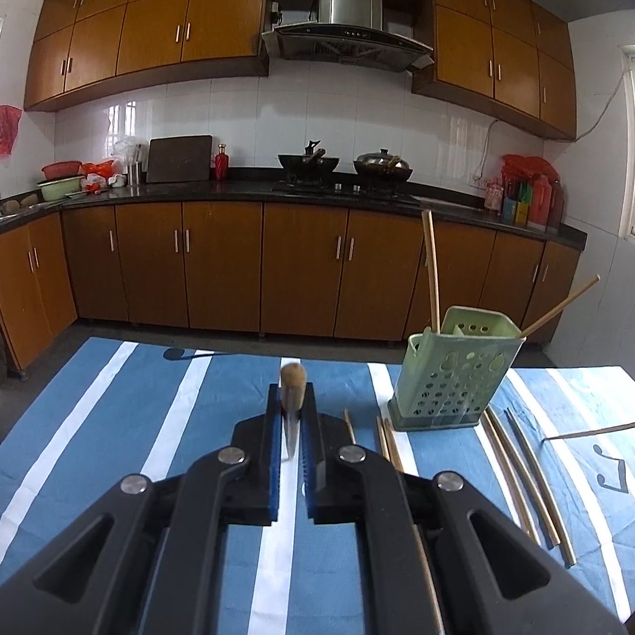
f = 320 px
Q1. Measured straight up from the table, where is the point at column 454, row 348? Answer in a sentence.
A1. It's 5.0 in up.

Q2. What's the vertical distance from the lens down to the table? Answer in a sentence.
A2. The camera is at 11.0 in.

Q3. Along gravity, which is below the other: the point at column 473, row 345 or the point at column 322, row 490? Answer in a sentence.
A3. The point at column 473, row 345 is lower.

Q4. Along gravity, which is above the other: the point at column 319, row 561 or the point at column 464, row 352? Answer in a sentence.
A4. The point at column 464, row 352 is higher.

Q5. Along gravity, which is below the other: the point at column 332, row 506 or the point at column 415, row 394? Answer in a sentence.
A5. The point at column 415, row 394 is lower.

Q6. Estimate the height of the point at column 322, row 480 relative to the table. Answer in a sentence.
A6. It's 8.4 in up.

